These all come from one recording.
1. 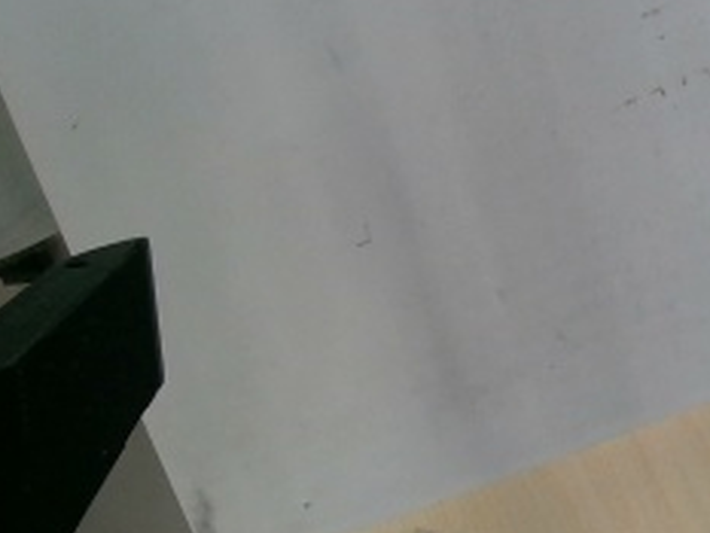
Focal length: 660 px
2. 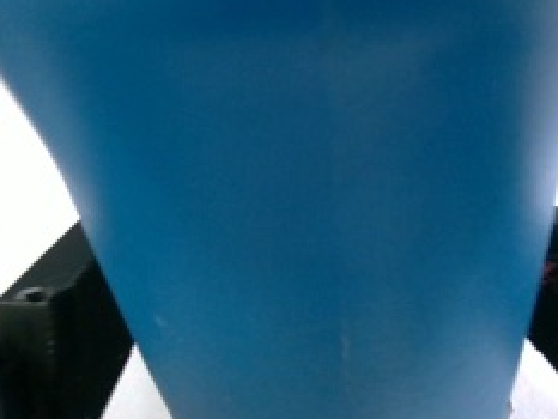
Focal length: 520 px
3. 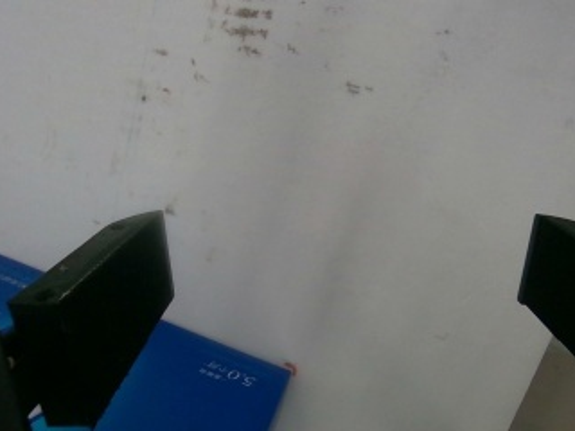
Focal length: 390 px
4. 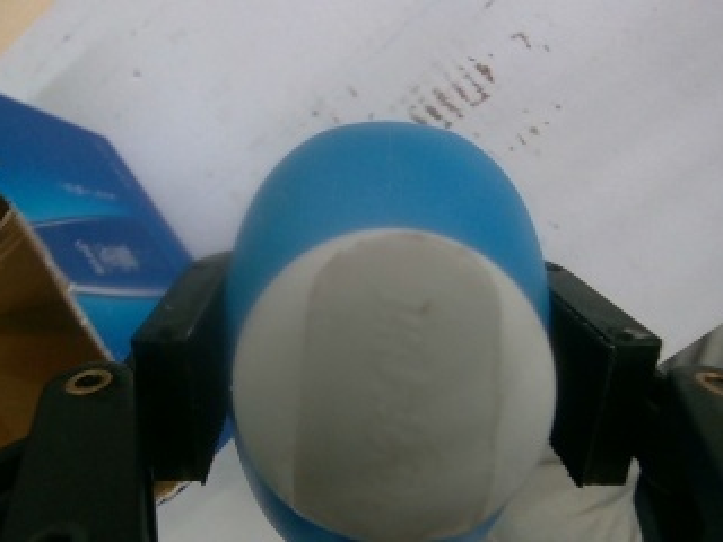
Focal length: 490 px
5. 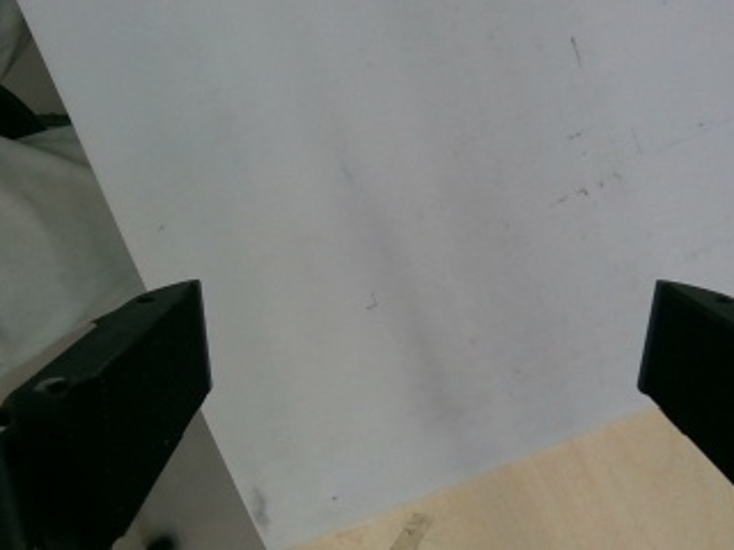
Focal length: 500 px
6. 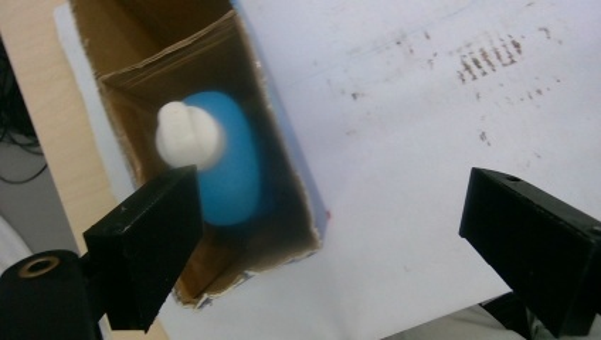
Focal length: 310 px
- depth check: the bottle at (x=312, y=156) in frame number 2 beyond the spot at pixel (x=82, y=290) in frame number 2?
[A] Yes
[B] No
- B
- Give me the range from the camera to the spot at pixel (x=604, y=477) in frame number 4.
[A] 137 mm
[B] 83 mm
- B
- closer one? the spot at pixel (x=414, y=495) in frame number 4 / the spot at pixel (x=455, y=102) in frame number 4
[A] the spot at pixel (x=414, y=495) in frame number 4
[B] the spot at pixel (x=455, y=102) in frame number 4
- A
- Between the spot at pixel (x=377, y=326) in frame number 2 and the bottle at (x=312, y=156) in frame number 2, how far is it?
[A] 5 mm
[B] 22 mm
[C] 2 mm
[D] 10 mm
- B
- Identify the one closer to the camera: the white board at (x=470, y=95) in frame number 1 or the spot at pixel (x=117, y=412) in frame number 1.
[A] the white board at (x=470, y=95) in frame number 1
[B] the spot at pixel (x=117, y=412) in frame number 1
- B
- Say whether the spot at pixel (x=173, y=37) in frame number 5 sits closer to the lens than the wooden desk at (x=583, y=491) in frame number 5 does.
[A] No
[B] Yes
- B
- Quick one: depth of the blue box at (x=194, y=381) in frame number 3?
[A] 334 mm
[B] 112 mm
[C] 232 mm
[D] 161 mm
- C
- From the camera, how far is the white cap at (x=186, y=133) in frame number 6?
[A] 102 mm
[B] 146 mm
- B
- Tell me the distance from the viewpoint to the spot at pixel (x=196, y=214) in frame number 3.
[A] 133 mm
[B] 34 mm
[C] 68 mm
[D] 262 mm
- D
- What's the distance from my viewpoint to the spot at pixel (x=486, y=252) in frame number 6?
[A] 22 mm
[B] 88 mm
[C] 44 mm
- B
